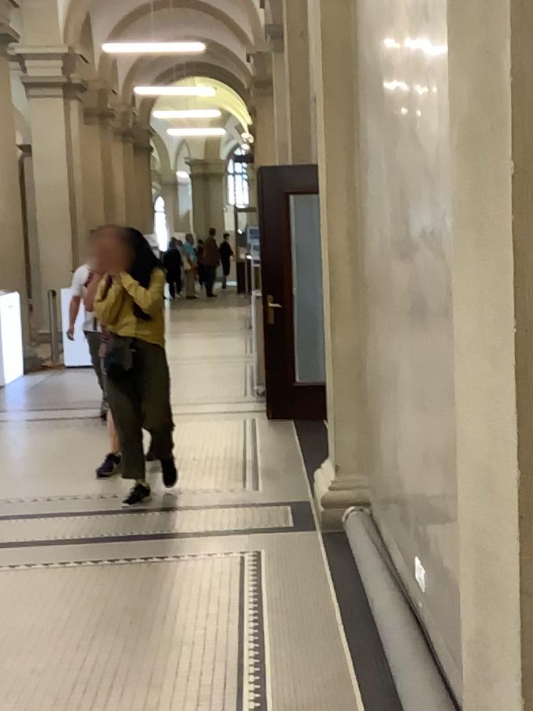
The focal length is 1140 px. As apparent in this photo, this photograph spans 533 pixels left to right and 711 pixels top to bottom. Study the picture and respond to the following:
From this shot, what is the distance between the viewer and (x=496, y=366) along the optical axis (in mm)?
1978

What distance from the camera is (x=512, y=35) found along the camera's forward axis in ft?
5.87

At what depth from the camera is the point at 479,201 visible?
204cm

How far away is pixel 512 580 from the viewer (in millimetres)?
1897

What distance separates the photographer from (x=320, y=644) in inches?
172

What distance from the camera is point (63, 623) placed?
471cm

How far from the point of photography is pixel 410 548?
4319 mm

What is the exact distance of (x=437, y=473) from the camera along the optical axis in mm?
3611

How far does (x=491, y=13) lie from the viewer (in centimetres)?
190
